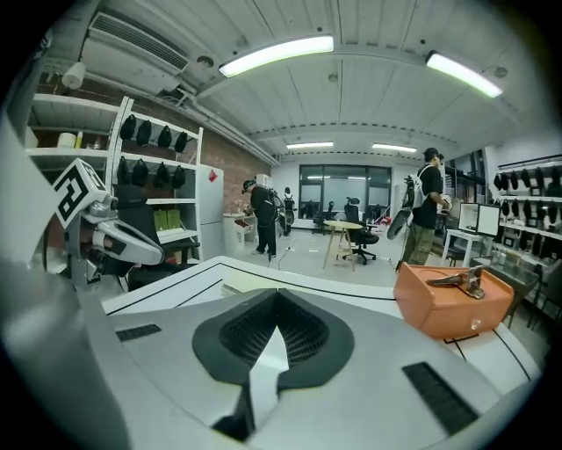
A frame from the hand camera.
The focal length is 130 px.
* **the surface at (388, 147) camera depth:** 7.9 feet
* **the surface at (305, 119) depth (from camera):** 8.2 feet
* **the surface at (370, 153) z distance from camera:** 12.1 feet
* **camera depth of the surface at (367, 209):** 13.9 feet
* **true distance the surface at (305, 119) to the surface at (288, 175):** 8.1 feet
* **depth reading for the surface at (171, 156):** 5.1 feet
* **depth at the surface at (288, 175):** 16.1 feet
